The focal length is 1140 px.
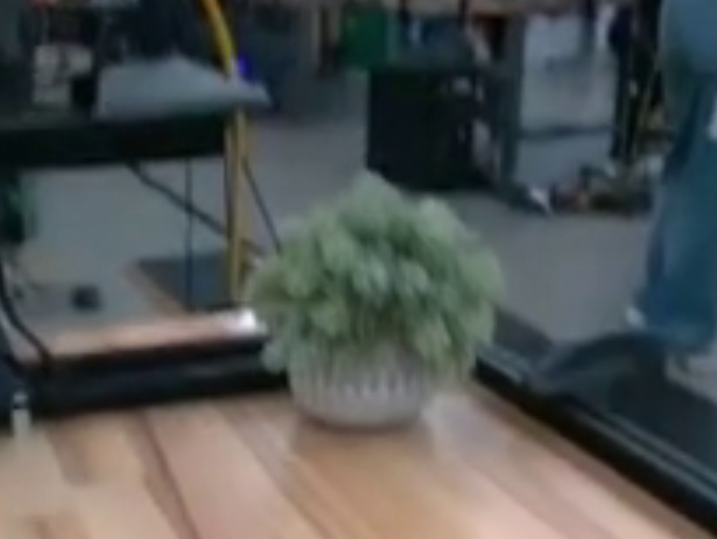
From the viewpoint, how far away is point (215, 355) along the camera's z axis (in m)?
0.81

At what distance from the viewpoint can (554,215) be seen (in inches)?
203.80

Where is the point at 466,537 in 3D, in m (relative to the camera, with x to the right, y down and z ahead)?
(0.052, 0.136, 0.598)

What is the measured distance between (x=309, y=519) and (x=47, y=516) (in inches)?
5.56

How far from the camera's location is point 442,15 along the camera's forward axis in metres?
5.17

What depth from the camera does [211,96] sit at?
1219 mm

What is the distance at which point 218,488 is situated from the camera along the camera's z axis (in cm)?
63.6

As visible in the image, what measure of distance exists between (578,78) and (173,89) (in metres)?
4.40

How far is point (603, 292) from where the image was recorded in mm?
4111

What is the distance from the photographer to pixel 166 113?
3.906 ft

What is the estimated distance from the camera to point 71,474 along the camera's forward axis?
0.65 m

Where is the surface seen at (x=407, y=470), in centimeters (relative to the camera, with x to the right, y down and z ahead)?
(2.6, 11.6, 67.5)

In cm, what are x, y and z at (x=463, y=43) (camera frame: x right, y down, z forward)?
(39.6, -94.2, 523.7)

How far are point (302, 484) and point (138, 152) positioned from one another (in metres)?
0.64

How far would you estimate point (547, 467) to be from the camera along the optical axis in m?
0.68

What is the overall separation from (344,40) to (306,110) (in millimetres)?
337
